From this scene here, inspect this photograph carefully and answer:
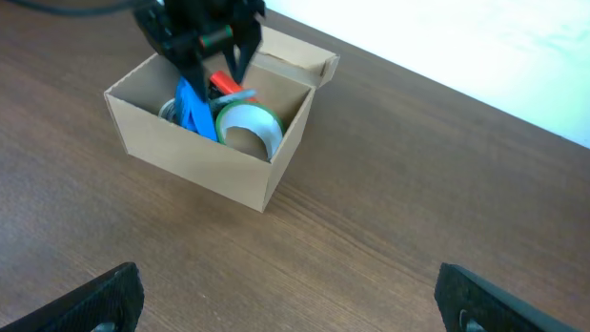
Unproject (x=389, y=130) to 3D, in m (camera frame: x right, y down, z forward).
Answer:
(0.155, -0.059, 0.509)

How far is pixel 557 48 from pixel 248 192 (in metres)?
0.546

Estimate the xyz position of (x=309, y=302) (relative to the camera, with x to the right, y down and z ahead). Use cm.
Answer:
(1.5, 14.4, 32.6)

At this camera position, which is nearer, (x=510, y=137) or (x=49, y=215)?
(x=49, y=215)

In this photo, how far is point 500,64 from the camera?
552 mm

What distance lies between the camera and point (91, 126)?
409 millimetres

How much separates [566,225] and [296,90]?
44.2 centimetres

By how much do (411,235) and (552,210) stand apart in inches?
9.88

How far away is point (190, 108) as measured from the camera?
1.154 feet

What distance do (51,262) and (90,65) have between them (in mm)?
317

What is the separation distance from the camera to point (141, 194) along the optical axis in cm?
36.6

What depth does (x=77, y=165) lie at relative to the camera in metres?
0.372

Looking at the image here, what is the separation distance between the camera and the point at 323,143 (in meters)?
0.465

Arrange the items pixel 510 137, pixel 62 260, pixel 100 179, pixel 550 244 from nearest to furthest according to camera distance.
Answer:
1. pixel 62 260
2. pixel 100 179
3. pixel 550 244
4. pixel 510 137

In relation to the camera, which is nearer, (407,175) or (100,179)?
(100,179)

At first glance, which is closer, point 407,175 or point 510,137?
point 407,175

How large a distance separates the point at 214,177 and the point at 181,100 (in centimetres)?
10.5

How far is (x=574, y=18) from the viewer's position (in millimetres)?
469

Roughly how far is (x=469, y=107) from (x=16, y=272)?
0.703 m

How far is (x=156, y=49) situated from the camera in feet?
0.860

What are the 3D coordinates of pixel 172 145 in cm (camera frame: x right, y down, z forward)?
(-13.6, -2.3, 34.1)

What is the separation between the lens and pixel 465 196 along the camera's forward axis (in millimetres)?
453

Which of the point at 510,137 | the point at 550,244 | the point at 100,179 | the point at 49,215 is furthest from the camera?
the point at 510,137
